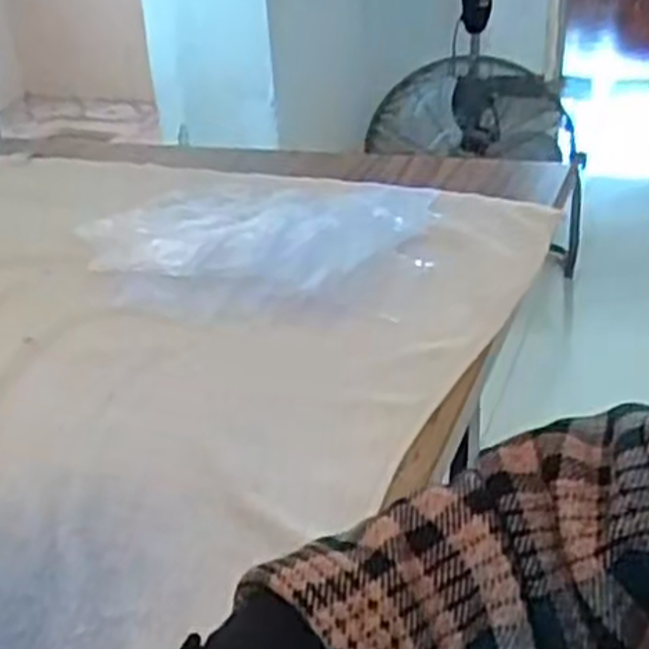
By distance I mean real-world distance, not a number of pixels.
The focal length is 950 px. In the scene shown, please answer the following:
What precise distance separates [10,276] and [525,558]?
2.064ft

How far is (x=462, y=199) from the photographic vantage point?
35.15 inches

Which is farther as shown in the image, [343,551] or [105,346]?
[105,346]

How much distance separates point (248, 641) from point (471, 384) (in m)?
0.359

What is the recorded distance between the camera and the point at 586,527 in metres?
0.314

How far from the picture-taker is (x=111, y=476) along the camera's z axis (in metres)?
0.563

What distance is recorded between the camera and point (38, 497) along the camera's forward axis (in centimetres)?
54.6

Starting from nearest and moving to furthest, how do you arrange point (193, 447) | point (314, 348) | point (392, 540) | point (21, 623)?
1. point (392, 540)
2. point (21, 623)
3. point (193, 447)
4. point (314, 348)

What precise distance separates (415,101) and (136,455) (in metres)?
1.858

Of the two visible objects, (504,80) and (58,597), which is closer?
(58,597)

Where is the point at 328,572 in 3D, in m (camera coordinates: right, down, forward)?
(0.001, 0.081, 0.308)

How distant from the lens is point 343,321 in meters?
0.698

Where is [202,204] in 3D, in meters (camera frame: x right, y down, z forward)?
(-0.117, -0.115, 0.912)

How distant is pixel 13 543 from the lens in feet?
1.691

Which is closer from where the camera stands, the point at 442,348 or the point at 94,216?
the point at 442,348

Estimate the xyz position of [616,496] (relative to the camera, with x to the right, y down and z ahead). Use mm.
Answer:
(92, 54, 305)

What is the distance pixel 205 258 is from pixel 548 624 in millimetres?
518

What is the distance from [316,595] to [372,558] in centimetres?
2.4

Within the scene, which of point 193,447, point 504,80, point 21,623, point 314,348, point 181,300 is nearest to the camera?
point 21,623

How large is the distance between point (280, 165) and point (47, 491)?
1.752 feet

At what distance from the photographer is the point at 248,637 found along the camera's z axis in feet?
0.993

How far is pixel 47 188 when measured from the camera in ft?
3.280

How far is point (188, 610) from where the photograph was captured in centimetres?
46.6
